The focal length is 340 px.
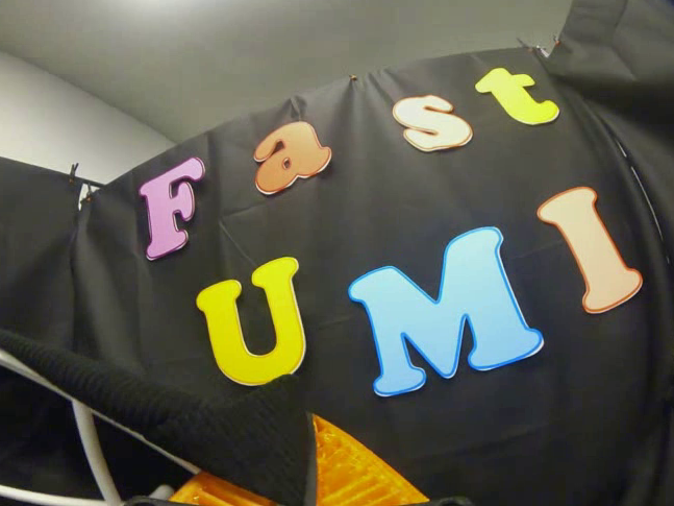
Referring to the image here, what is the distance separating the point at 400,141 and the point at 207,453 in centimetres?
85.1

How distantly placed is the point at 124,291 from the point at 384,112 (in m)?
0.969

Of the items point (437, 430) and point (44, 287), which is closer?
point (437, 430)

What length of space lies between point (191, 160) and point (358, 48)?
5.900 feet

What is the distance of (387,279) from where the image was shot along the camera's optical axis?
0.686 m

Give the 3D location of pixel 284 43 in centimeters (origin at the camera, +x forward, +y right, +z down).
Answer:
(184.3, -30.1, -162.3)

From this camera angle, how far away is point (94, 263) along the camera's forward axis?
90.8 centimetres

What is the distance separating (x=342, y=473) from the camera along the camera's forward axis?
0.280 ft

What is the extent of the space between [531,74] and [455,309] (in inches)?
32.96

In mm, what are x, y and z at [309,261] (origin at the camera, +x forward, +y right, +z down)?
(751, -60, 21)

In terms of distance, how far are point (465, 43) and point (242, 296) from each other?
2.631 m

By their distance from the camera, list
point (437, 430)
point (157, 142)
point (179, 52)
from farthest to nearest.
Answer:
point (157, 142) > point (179, 52) > point (437, 430)

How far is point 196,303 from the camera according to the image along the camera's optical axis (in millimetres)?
781

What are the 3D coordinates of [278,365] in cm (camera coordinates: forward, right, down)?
(66.2, -12.0, 26.9)

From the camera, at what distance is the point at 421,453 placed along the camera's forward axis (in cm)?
52.0

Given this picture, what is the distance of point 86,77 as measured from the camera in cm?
152.4

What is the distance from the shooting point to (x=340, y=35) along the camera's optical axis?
186.7 centimetres

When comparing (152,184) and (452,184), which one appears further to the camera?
(152,184)

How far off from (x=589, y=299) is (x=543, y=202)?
253 millimetres

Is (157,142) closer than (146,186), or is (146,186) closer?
(146,186)

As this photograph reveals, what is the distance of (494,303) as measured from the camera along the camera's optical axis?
23.71 inches

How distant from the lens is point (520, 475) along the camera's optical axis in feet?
1.450

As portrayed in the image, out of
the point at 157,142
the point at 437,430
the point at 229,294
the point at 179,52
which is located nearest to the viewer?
the point at 437,430
